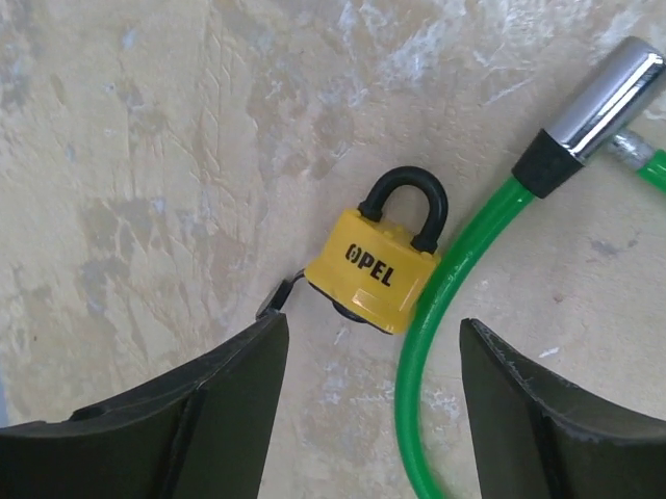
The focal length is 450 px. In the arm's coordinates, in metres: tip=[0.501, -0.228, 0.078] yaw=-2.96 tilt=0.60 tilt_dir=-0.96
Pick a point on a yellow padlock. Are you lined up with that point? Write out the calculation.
Yellow padlock: at (372, 267)
Spot straight below the gripper: (397, 292)
Error right in the picture ~ -0.011 m
Error up in the picture ~ 0.009 m
Picture right, in the arm's axes = (cos(yaw), sin(yaw)) = (cos(-2.96), sin(-2.96)) = (-0.984, -0.181)
Picture up, in the arm's axes = (-sin(yaw), cos(yaw)) = (0.181, -0.984)
Move = error right * picture right + error up * picture up = -0.011 * (-0.984, -0.181) + 0.009 * (0.181, -0.984) = (0.012, -0.007) m
New position = tip + move = (0.501, -0.228) + (0.012, -0.007) = (0.513, -0.235) m
Distance to move = sqrt(0.012**2 + (-0.007)**2) = 0.014 m
Lined up (within 0.02 m)? 0.014 < 0.02, so yes
